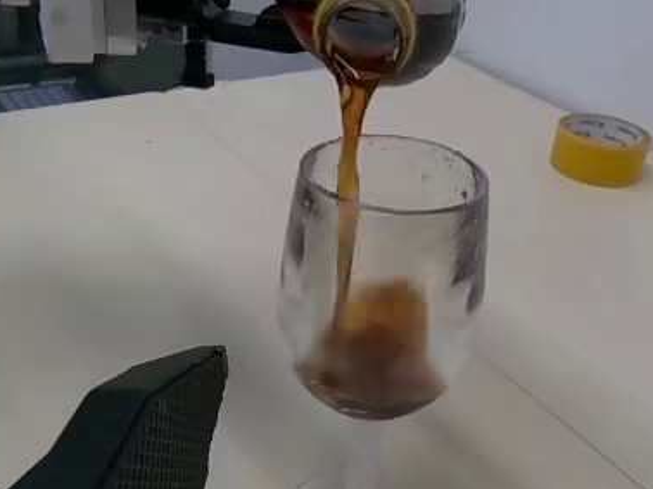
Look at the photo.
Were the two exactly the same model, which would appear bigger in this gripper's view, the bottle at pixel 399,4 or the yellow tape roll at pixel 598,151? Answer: the bottle
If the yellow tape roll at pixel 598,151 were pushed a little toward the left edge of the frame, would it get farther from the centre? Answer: no
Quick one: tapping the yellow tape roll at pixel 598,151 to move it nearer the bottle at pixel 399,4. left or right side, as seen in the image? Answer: right
